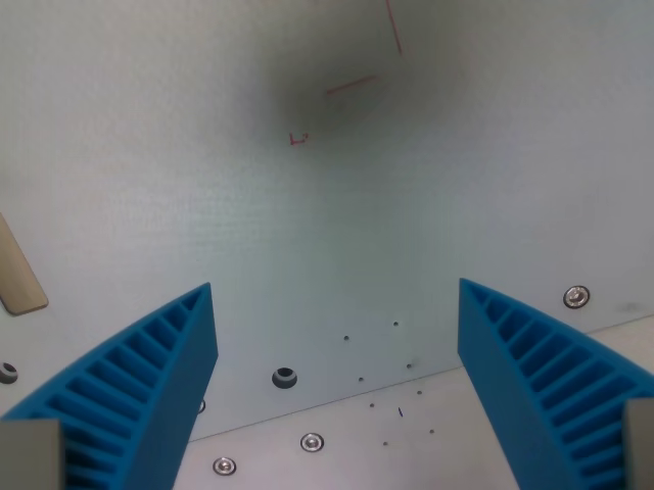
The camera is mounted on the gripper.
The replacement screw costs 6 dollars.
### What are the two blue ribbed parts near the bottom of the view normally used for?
Gripping and holding objects

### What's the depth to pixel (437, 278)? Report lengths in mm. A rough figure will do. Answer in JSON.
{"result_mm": 464}

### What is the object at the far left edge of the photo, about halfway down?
It is a tan strip that looks like wood.

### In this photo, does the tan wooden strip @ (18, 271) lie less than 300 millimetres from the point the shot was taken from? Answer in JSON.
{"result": false}

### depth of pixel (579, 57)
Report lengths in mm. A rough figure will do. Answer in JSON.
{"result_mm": 398}

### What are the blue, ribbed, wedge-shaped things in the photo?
They are the fingers of a gripper.

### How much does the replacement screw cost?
6 dollars

